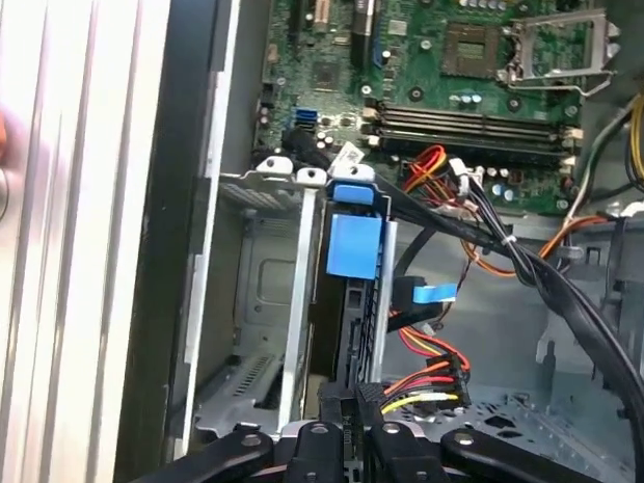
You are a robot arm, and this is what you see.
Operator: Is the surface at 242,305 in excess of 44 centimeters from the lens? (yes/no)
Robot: No.
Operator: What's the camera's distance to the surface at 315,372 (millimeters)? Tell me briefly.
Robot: The surface at 315,372 appears at a camera distance of 181 millimeters.
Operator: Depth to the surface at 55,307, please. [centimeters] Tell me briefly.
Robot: The depth of the surface at 55,307 is 34.6 centimeters.
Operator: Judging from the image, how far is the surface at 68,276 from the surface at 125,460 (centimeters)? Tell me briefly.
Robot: Measured point to point, the surface at 68,276 and the surface at 125,460 are 23.7 centimeters apart.
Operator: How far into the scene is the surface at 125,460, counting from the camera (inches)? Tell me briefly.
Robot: Along the camera's viewing axis, the surface at 125,460 is 6.4 inches out.
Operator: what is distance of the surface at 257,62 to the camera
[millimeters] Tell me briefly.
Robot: The surface at 257,62 appears at a camera distance of 301 millimeters.
